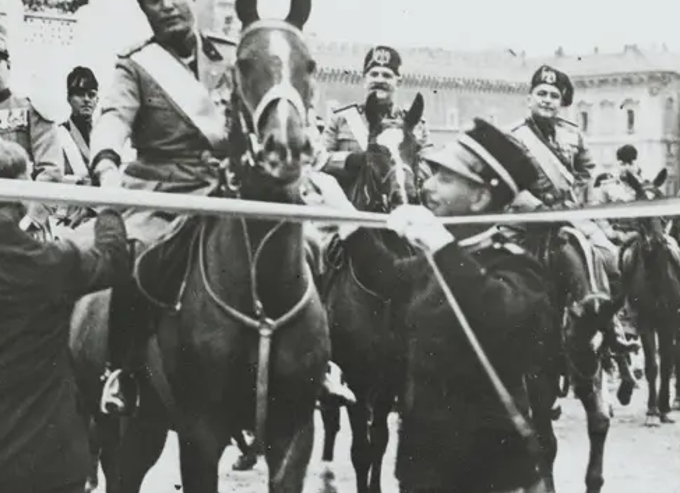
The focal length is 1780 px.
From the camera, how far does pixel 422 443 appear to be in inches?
230

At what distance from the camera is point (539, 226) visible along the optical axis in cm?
761

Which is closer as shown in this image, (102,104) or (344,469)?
(102,104)

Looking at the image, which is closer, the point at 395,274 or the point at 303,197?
the point at 303,197

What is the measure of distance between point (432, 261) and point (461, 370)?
378 mm

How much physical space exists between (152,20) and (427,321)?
2.21 m

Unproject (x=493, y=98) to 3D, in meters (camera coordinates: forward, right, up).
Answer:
(8.26, 0.70, 0.68)

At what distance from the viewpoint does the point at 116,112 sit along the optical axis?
7322 millimetres

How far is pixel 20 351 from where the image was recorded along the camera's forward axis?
20.0 ft

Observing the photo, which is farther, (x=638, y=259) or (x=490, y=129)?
(x=638, y=259)

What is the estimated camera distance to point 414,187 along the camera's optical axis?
9.53 meters

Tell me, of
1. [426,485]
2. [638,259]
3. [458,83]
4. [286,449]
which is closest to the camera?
[426,485]

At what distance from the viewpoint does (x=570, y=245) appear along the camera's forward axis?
866cm

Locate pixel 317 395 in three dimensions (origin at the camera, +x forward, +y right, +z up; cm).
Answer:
(704, -9, -59)

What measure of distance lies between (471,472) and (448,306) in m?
0.55

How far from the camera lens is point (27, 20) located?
339 inches

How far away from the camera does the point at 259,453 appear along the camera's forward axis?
6.95 meters

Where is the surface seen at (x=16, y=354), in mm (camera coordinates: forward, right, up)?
(6076, -1117, -371)

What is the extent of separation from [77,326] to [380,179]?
2482 mm

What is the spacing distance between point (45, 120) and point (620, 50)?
2688 millimetres

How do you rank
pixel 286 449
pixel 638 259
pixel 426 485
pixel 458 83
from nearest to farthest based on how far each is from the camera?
pixel 426 485 → pixel 286 449 → pixel 458 83 → pixel 638 259

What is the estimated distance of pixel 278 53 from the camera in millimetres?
6619

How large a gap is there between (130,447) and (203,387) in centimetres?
109
